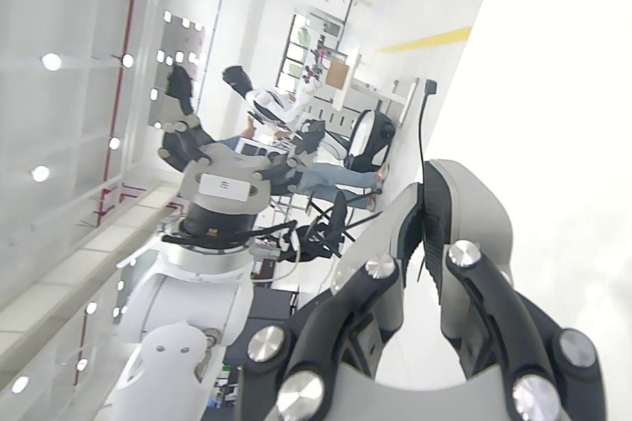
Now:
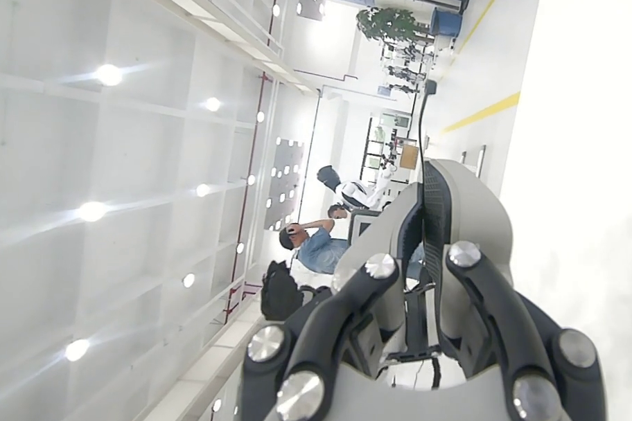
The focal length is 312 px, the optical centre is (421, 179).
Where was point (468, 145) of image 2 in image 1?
[403, 73]
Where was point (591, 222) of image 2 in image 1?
[504, 192]
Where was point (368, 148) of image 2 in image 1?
[288, 51]
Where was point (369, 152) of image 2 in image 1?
[288, 56]
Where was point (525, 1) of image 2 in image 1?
out of view
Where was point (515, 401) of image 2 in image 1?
on the gripper
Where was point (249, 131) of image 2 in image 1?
out of view
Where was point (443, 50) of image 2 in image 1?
out of view
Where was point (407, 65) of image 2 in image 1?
out of view
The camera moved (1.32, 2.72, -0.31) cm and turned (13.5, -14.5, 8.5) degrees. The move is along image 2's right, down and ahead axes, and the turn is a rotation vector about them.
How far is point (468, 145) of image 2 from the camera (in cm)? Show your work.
Match in image 1: (403, 73)
Lens distortion: small
Corrected for the turn = (403, 73) rotated by (-13.5, 14.5, -8.5) degrees = (472, 147)
Parallax in x = 472 - 468 = 4 px, too small to triangulate
Depth ≈ 342.8 cm
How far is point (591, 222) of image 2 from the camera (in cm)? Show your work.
Match in image 1: (504, 192)
Lens distortion: small
Corrected for the turn = (504, 192) rotated by (-13.5, 14.5, -8.5) degrees = (609, 253)
Parallax in y = 253 - 222 = 31 px
Pixels from centre = 253 - 179 = 74 px
Depth = (focal length · move down - pixels from centre · move ahead) / parallax = (312 · 2.72 - 74 · (-0.31)) / 31 = (848.64 - (-22.94)) / 31 = 871.58 / 31 = 28.1 cm
